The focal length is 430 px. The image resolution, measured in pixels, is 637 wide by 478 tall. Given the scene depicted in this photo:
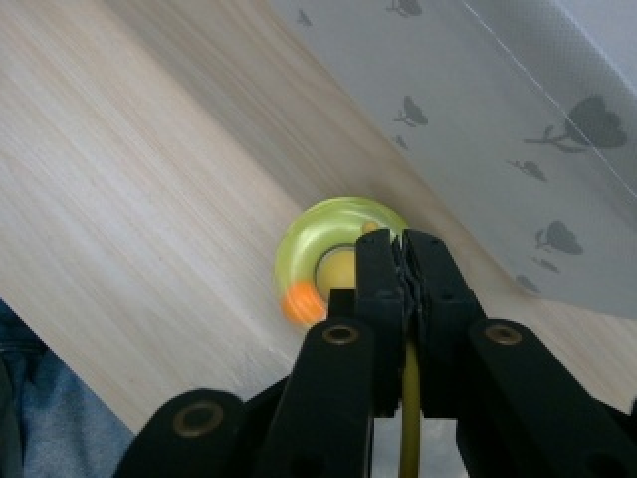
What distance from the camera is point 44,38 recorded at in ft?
1.037

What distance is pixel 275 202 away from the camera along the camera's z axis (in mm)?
309

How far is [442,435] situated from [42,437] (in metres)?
0.289

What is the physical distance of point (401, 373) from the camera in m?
0.083

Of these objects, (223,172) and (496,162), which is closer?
(496,162)

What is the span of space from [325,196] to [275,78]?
9.1 centimetres

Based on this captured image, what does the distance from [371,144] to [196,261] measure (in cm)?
14.9

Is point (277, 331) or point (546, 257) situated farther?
point (277, 331)

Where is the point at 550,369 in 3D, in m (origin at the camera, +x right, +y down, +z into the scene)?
(0.034, 0.019, 0.061)

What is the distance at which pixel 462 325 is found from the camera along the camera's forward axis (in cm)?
7.8

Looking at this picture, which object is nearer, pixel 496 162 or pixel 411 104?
pixel 496 162

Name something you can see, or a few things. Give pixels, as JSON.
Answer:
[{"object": "thin yellow string", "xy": [411, 397]}]

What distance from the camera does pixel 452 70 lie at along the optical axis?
0.164 m

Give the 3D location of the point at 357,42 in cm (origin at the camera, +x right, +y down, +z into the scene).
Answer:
(2.1, -10.2, 22.4)

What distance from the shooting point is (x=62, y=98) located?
0.314m

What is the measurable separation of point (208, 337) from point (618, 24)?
14.78 inches

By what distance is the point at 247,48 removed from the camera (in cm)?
31.1

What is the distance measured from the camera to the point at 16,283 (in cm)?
31.4
